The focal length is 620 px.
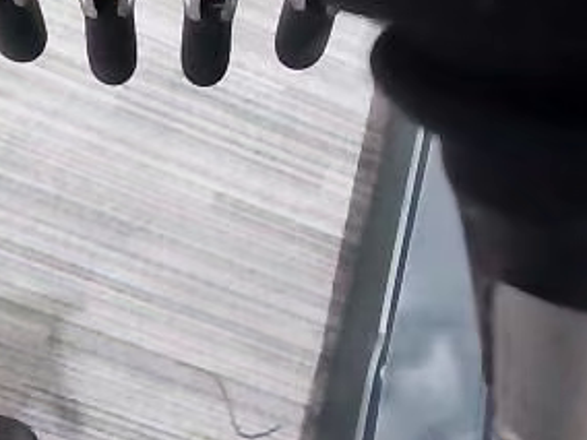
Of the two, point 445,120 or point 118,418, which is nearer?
point 445,120

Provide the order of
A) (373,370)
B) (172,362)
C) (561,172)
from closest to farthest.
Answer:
(561,172), (373,370), (172,362)

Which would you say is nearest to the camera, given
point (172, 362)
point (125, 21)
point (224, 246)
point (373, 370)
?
point (125, 21)

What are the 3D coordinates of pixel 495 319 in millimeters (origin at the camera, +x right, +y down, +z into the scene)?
(25, 12, 85)

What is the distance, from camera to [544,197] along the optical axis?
6.9cm

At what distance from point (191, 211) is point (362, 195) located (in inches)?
8.11

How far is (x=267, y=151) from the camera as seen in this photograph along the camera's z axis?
2.377 ft

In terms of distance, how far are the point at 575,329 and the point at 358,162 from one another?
69.3 centimetres

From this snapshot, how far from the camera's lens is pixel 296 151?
73.9cm

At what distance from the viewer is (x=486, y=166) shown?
7.1 centimetres

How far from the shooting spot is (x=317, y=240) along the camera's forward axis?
711 millimetres

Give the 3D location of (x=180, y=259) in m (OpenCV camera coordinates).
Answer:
(-0.116, 0.040, 0.643)

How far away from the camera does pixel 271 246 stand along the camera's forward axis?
0.688 meters

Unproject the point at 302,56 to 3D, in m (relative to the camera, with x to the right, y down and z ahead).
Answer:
(0.002, -0.046, 0.179)

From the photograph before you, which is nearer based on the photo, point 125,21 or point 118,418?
point 125,21

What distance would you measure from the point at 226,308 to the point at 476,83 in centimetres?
59.4

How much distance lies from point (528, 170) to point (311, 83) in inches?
28.60

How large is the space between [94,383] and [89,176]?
21.2 cm

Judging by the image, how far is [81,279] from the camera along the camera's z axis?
1.955 ft

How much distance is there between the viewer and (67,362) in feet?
1.856

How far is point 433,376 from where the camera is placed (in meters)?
0.556

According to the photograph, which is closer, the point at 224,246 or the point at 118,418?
the point at 118,418
